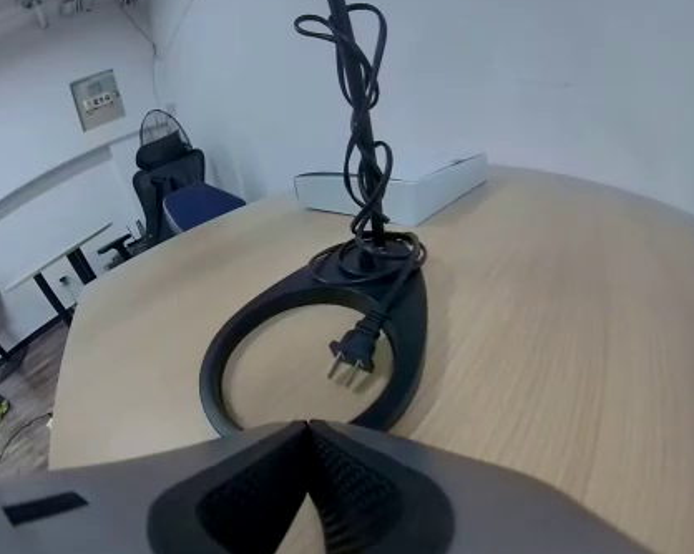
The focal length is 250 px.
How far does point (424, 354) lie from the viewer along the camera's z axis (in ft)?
0.463

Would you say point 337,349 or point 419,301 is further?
point 419,301

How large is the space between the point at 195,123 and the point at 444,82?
2205 millimetres

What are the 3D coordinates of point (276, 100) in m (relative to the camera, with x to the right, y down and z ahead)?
(-0.342, -0.936, 1.150)

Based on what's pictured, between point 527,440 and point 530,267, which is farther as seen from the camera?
point 530,267

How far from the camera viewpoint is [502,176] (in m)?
0.540

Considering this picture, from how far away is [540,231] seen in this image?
285mm

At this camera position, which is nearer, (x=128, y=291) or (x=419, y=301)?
(x=419, y=301)

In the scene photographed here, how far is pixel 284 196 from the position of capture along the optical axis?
613 mm

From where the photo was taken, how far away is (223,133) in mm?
1645

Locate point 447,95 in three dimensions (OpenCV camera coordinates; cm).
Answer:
(31.9, -56.0, 67.8)

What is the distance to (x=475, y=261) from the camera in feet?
0.790

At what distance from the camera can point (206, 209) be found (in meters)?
0.933

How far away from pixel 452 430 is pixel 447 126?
87.8 cm

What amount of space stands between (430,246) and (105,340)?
0.388 m

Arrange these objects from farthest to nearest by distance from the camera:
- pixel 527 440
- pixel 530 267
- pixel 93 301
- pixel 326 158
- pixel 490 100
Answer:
pixel 326 158 → pixel 490 100 → pixel 93 301 → pixel 530 267 → pixel 527 440

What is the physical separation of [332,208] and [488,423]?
0.373 m

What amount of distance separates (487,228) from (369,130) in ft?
0.698

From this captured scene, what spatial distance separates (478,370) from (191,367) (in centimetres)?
20.3

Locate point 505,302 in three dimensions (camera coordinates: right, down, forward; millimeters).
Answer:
(127, 18, 186)

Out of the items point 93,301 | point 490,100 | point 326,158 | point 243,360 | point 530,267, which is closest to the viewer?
point 243,360

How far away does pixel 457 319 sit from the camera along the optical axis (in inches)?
7.00

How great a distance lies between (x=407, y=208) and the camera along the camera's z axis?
0.314 metres
